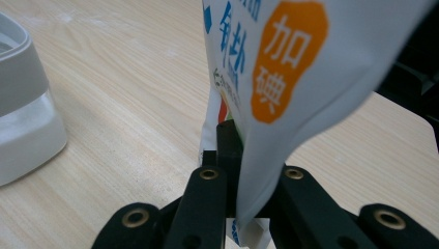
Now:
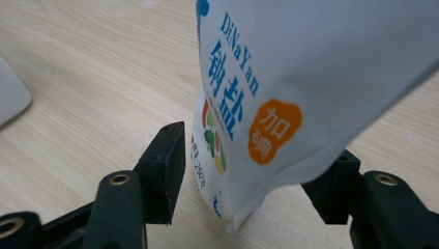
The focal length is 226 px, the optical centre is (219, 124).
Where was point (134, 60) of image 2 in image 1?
[156, 111]
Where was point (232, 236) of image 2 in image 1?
out of view
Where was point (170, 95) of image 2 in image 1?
[186, 152]
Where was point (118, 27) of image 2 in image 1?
[143, 75]
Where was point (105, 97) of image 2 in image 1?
[130, 146]
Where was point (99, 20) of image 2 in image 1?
[127, 65]
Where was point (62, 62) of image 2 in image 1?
[93, 105]
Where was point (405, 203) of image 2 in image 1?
on the gripper
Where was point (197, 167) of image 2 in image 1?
hidden
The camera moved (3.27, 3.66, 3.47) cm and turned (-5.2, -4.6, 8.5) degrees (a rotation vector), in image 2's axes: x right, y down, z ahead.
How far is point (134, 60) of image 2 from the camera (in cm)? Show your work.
In image 1: (156, 111)
Lens distortion: small
With the camera's turn undone = (156, 111) rotated by (5.2, 4.6, -8.5) degrees = (172, 99)
Shift in y = 99 - 60 = 39 px
Pixels from centre = 99 - 124 = -25 px
Depth = (focal length * move down - pixels from centre * move ahead) / shift = (226 * 3.66 - (-25) * 3.47) / 39 = (827.16 - (-86.75)) / 39 = 913.91 / 39 = 23.4 cm
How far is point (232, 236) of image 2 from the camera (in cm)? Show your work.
In image 1: out of view, so can't triangulate
Depth ≈ 13.8 cm
